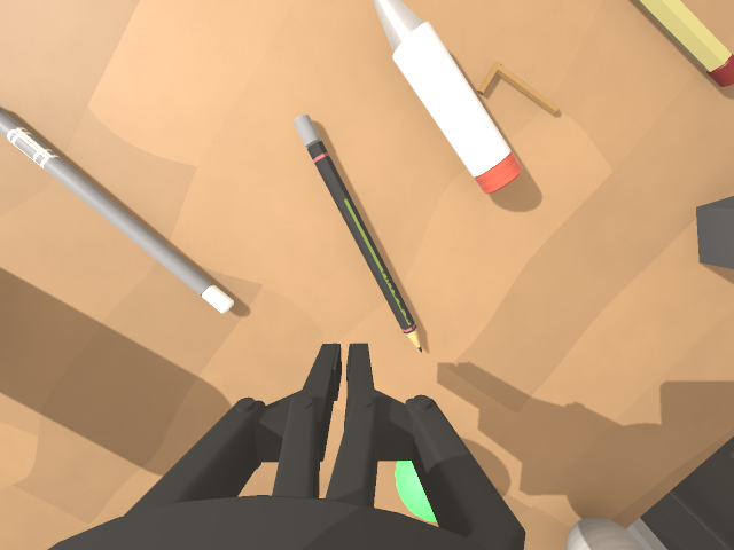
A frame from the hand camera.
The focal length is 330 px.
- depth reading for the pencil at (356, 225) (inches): 6.2
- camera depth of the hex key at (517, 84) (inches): 5.8
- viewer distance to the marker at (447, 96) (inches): 5.3
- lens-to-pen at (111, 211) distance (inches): 6.0
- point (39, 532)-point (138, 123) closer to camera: point (138, 123)
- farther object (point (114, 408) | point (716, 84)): point (114, 408)
